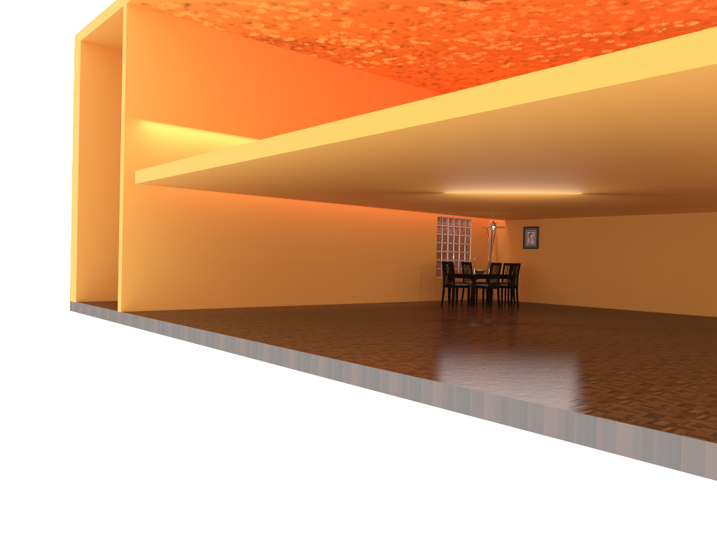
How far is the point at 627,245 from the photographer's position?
11.3 m

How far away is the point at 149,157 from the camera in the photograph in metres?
8.69

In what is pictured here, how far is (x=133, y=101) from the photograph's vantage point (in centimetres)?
852

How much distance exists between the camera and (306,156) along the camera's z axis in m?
5.64

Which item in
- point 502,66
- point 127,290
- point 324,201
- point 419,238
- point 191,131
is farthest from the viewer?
point 419,238

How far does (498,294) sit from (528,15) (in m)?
4.83

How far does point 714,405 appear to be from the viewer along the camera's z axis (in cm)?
358

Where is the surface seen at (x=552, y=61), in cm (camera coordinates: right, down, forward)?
(327, -348, 1044)

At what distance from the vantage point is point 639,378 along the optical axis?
14.4 feet

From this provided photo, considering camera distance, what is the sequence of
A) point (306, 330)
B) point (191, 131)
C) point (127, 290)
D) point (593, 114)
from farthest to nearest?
point (191, 131)
point (127, 290)
point (306, 330)
point (593, 114)

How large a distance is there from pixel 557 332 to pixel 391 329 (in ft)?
6.39

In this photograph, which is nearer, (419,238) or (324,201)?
(324,201)

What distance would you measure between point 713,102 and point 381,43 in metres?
7.00

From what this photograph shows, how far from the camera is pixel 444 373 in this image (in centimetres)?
438

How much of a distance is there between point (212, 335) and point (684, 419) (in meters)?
4.57

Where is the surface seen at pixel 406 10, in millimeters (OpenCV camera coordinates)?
(651, -3513, 8430)

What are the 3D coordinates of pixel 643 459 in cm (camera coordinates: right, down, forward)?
(140, 94, 305)

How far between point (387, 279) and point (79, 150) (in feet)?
18.8

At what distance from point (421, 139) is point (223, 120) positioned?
5.46 m

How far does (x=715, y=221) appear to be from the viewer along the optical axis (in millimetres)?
10172

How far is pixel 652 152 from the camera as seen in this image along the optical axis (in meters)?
5.02

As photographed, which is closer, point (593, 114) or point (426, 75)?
point (593, 114)

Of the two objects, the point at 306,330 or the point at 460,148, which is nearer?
the point at 460,148
